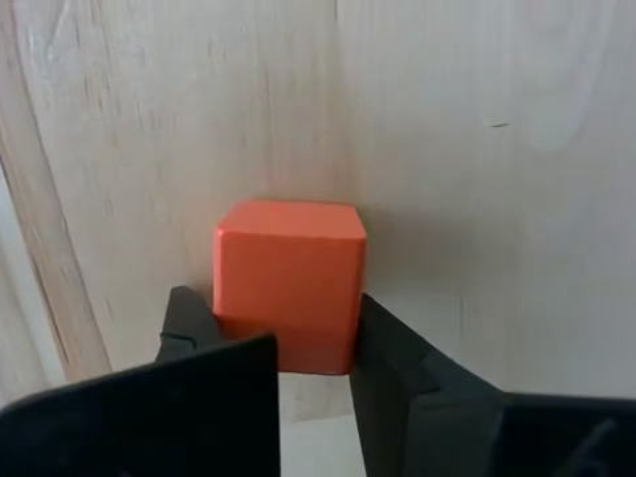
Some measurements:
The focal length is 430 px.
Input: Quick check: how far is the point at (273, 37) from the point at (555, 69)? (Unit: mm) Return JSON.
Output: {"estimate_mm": 68}
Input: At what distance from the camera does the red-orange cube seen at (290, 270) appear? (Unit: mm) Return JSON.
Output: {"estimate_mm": 83}
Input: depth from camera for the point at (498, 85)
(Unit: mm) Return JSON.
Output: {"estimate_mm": 105}
